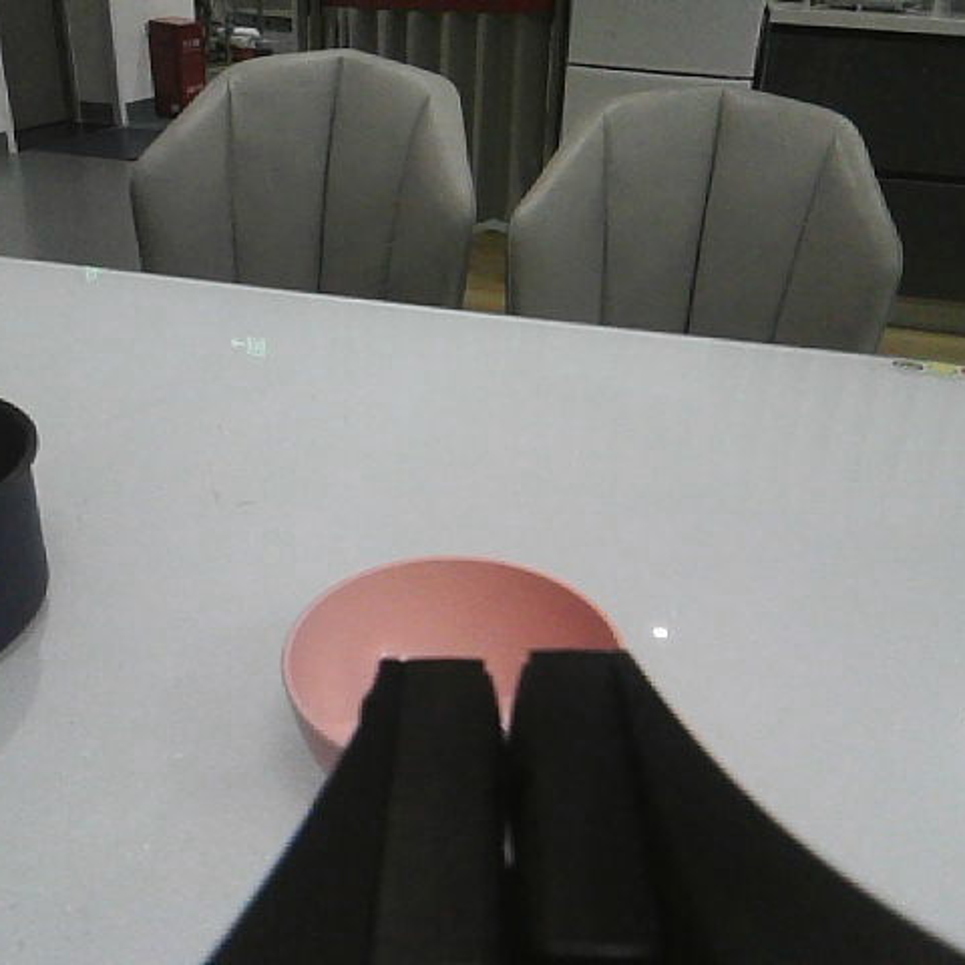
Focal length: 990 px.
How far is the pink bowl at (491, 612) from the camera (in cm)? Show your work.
Real size ≈ 13.4 cm
Opposite edges: (287, 683), (597, 607)
Size in pixels = √((597 − 287)² + (683 − 607)²) = 319 px
Depth = focal length × real size ÷ size in pixels = 990 × 13.4 ÷ 319 = 41.6 cm
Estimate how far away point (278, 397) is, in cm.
74.7
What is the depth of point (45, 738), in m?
0.420
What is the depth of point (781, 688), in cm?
47.6
